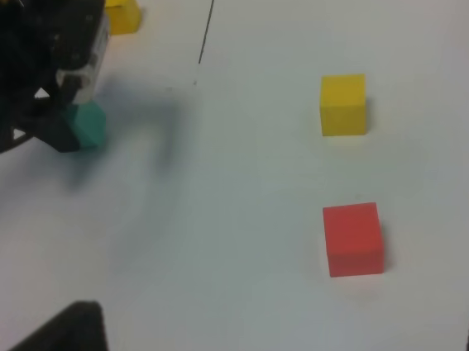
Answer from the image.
Question: In this image, how far are the gripper's fingertips from the red cube @ (354, 239)?
A: 0.074 metres
B: 0.040 metres
C: 0.252 metres
D: 0.137 metres
Answer: C

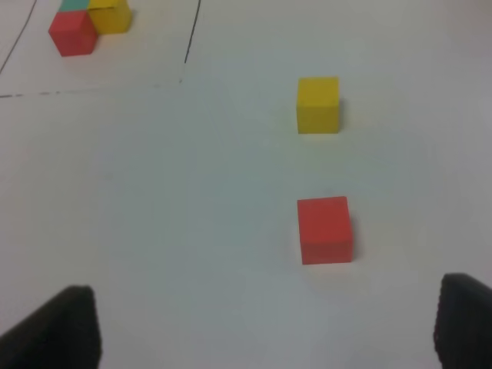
Question: In this image, how far are the gripper's fingertips from the red cube @ (324, 229)?
A: 1.041 metres
B: 0.649 metres
C: 0.253 metres
D: 0.405 metres
Answer: C

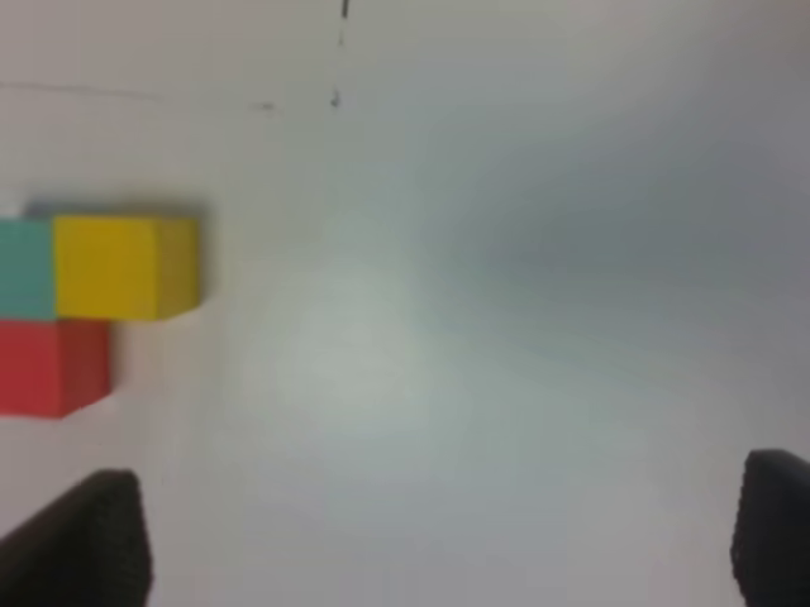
Question: In this image, how far are the gripper's fingertips from the yellow cube @ (120, 266)?
A: 0.327 metres
B: 0.203 metres
Answer: B

